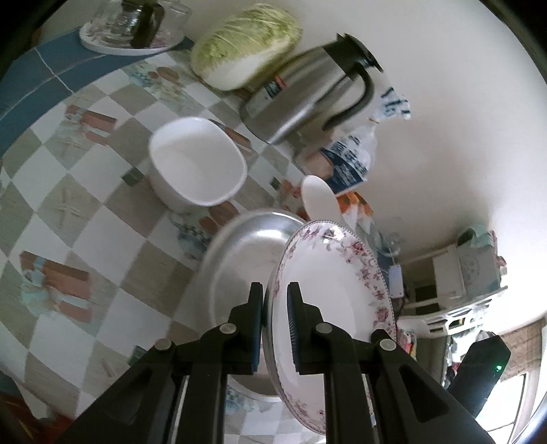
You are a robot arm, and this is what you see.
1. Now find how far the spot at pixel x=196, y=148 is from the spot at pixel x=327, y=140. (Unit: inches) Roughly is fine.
10 inches
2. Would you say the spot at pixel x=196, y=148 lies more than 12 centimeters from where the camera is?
yes
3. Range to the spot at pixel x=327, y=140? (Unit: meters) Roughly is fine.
0.38 meters
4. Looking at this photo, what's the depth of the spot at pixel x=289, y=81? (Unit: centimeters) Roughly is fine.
29 centimeters
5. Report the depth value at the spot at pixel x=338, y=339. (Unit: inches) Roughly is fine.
3 inches
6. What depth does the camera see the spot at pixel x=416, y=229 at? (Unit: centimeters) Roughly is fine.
64 centimeters
